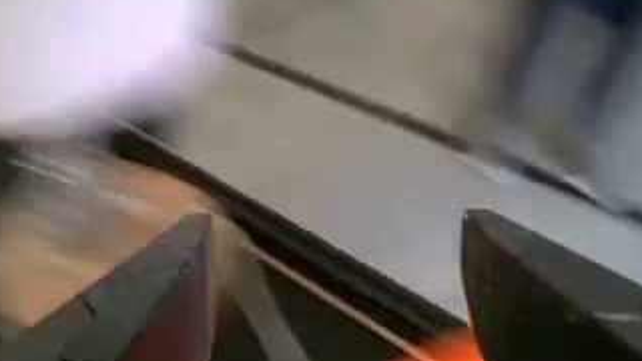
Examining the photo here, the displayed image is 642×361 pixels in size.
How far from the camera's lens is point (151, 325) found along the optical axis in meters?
0.069

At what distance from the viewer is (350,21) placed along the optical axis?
8.018 feet

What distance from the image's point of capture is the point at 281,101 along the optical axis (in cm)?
203.6

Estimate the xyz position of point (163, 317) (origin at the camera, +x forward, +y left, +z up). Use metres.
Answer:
(0.074, 0.018, -0.016)

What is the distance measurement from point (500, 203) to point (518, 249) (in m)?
1.685

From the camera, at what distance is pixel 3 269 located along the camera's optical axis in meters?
0.362

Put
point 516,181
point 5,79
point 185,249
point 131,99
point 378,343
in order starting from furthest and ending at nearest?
point 516,181, point 378,343, point 131,99, point 5,79, point 185,249

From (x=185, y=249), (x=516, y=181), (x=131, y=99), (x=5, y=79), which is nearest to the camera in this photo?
(x=185, y=249)

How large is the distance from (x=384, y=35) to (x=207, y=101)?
2.424ft

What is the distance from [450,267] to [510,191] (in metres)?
0.339

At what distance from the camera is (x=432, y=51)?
7.517 feet

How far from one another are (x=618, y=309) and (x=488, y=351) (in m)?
0.027

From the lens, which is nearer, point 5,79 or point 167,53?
point 5,79

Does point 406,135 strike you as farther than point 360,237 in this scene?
Yes

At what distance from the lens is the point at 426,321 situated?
376mm

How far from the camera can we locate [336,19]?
8.055 feet

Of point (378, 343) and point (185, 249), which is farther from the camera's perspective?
point (378, 343)

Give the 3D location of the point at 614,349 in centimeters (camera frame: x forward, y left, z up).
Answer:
(7.1, -3.0, -1.7)

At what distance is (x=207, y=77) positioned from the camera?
211.9 centimetres

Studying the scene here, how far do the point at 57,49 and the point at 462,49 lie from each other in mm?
2196

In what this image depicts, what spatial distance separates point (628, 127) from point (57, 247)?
6.416 feet

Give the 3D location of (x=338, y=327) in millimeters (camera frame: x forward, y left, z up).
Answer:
(385, -9, -85)

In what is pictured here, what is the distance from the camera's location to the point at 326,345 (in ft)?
1.231
